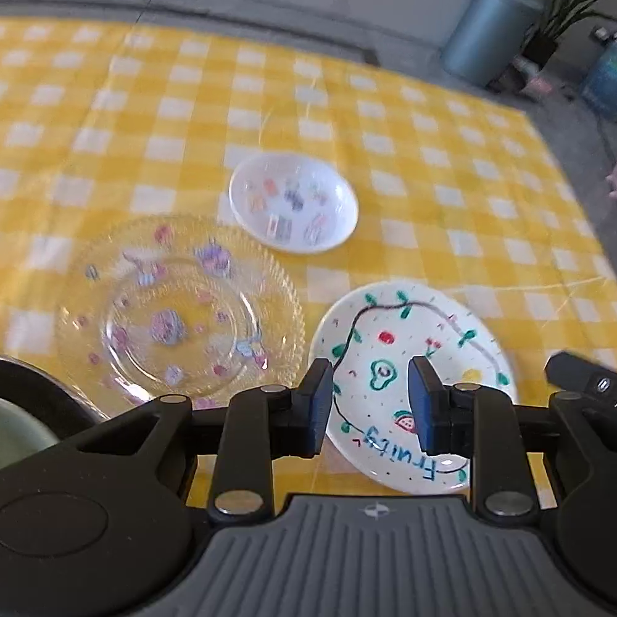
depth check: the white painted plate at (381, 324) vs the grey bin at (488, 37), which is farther grey bin
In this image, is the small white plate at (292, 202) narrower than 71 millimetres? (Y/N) N.
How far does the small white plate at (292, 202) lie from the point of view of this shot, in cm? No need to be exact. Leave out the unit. 33
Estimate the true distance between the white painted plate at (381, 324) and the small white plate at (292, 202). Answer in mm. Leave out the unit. 113
